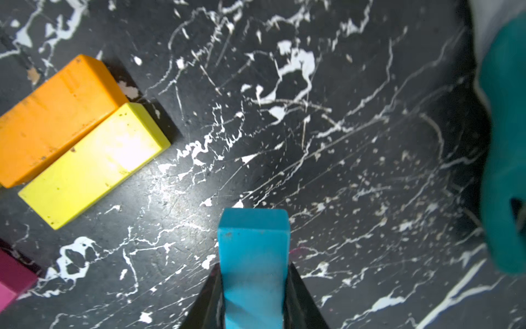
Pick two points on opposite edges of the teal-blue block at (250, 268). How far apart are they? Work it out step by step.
Physical span: about 2.8 cm
Opposite edges: (220, 268), (287, 268)
Span in pixels = 287 - 220 = 67 px
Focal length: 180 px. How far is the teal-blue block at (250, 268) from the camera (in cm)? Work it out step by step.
Distance from the camera = focal length * physical span / span in pixels = 180 * 2.8 / 67 = 7.5 cm
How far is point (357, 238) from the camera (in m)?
0.141
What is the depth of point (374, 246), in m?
0.144
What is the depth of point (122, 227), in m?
0.133
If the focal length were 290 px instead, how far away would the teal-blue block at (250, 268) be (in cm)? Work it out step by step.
Distance from the camera = focal length * physical span / span in pixels = 290 * 2.8 / 67 = 12.1 cm
